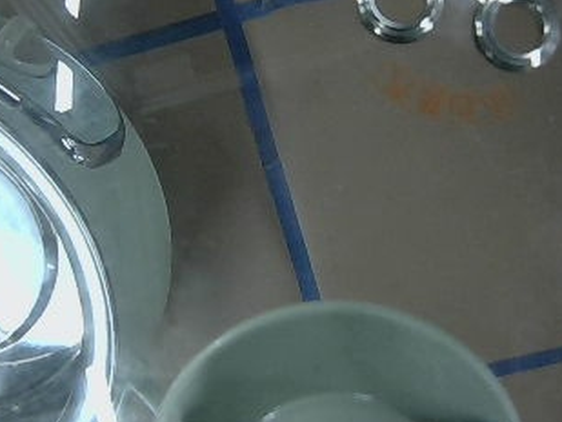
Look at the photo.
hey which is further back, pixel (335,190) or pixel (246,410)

pixel (335,190)

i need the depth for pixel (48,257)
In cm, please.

43.3 centimetres

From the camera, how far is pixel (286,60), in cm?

43.9 centimetres

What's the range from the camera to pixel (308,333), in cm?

16.6 centimetres

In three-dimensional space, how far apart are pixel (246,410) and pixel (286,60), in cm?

30.2 centimetres

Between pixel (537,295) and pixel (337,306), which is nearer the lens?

pixel (337,306)

